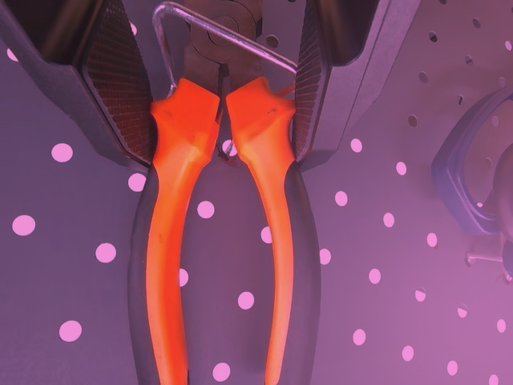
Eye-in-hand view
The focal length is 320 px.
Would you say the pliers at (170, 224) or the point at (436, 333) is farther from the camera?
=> The point at (436, 333).
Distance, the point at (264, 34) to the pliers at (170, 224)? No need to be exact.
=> 73mm.
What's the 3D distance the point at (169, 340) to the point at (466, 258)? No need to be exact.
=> 128mm.
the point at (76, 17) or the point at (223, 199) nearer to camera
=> The point at (76, 17).
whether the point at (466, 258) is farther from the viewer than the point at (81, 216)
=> Yes.
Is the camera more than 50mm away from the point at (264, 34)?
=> Yes.
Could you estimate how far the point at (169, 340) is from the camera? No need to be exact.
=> 82mm.
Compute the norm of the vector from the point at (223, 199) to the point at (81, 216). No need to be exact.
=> 45mm.
